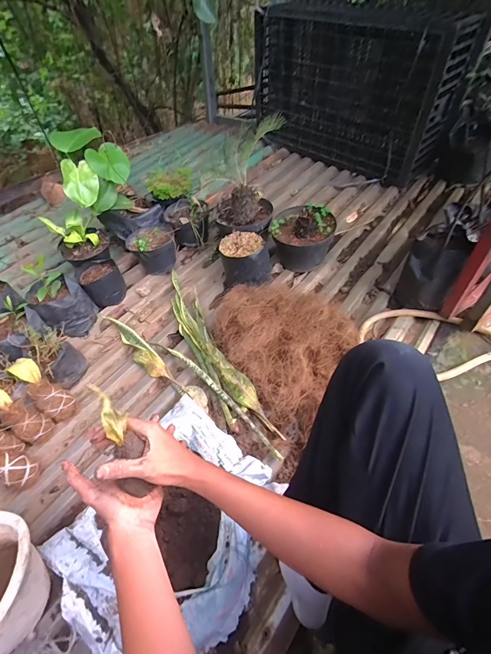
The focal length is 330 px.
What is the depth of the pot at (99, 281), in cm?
114.6
